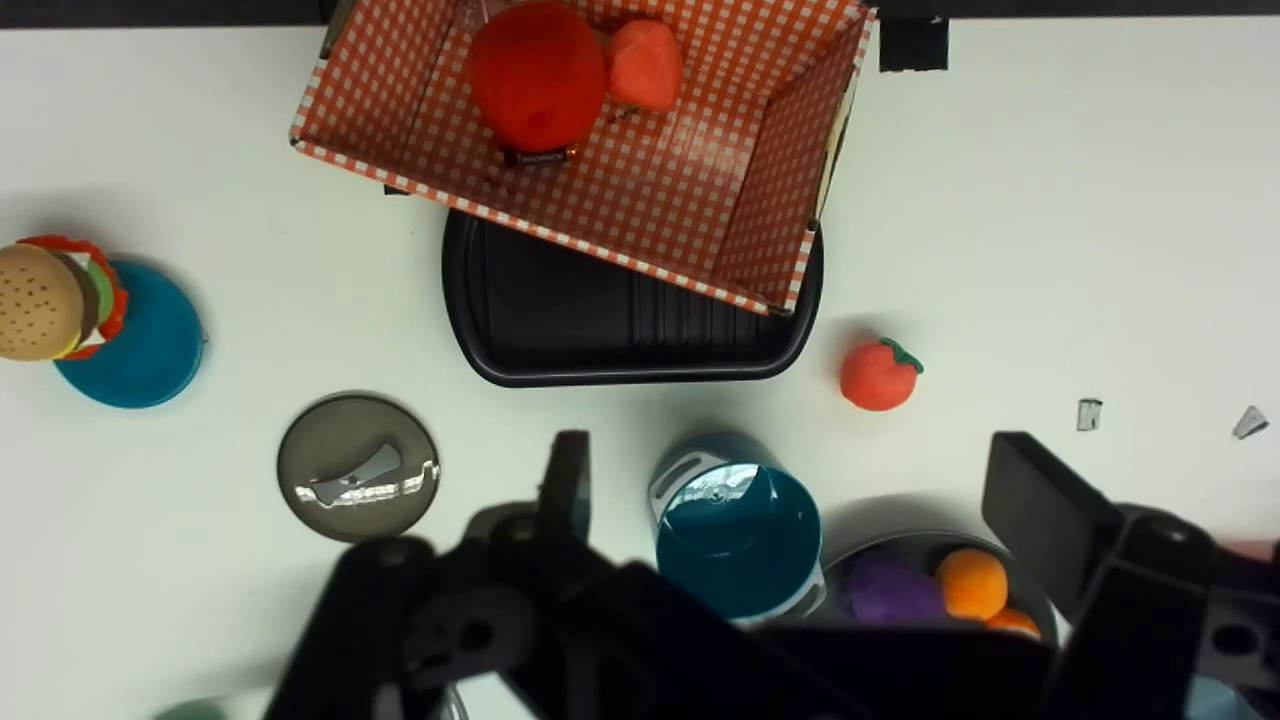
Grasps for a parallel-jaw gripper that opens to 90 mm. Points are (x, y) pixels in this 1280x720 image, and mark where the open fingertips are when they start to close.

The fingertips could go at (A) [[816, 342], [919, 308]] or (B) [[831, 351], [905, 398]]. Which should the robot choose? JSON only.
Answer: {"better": "B", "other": "misses"}

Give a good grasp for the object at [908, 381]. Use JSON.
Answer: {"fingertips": [[845, 413], [899, 329]]}

